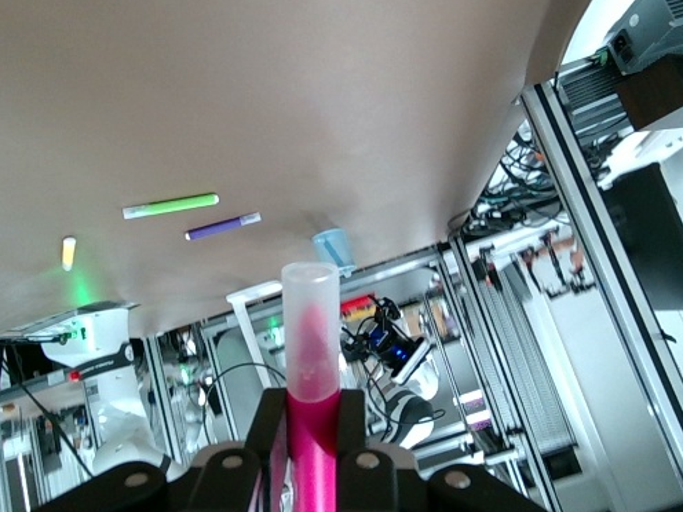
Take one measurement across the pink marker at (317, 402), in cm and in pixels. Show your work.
Real span: about 1.3 cm
Edges: (288, 402), (338, 402)
Apparent span = 338 - 288 = 50 px
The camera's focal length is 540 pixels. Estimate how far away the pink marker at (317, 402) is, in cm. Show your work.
Depth = focal length * real span / apparent span = 540 * 1.3 / 50 = 14.0 cm
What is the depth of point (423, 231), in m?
1.651
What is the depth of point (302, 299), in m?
0.133
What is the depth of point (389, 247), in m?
1.730
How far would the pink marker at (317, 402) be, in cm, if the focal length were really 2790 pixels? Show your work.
Depth = focal length * real span / apparent span = 2790 * 1.3 / 50 = 72.5 cm
